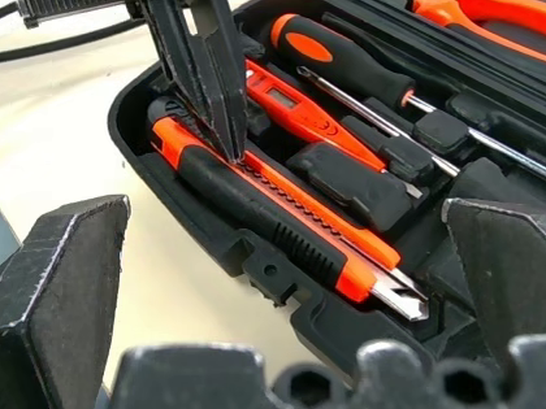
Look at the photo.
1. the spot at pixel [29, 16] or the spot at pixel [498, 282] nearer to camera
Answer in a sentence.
Depth-wise, of the spot at pixel [29, 16] and the spot at pixel [498, 282], the nearer is the spot at pixel [498, 282].
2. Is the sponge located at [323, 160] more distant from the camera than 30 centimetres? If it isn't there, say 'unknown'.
unknown
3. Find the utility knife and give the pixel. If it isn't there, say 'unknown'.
[280, 205]
